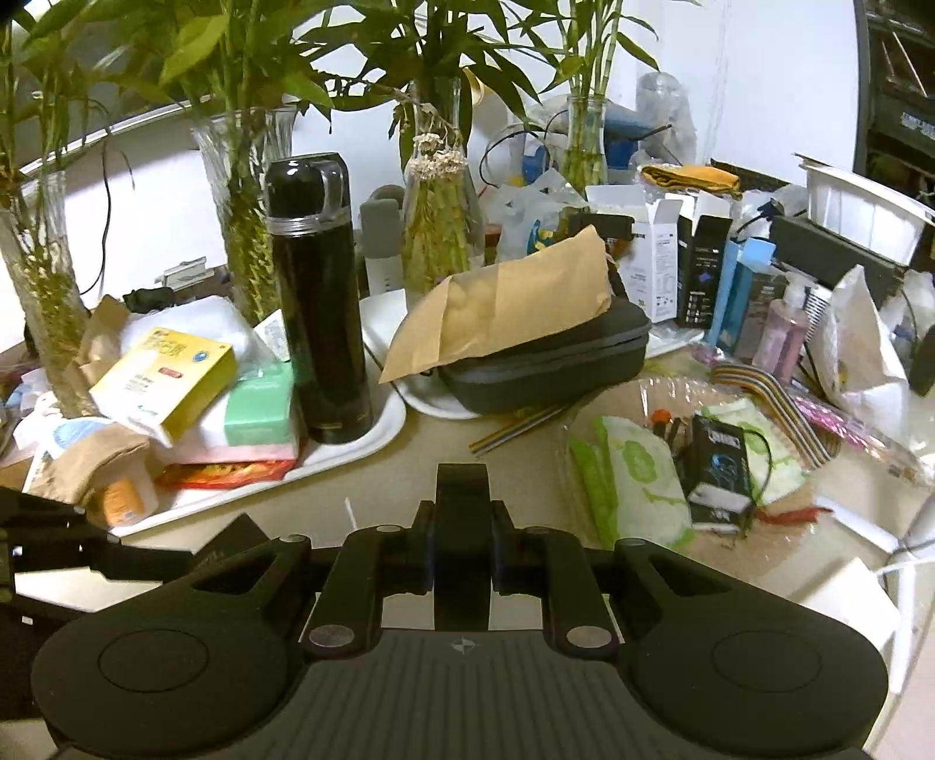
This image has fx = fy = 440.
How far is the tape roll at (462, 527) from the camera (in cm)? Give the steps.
True size ≈ 1.3 cm
Edge pixels: (433, 547), (492, 547)
Size in pixels = 492 − 433 = 59 px
Distance from the camera = focal length × true size ÷ size in pixels = 440 × 1.3 ÷ 59 = 9.7 cm
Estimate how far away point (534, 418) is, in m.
0.401
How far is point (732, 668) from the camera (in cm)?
4.4
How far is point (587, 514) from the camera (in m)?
0.293
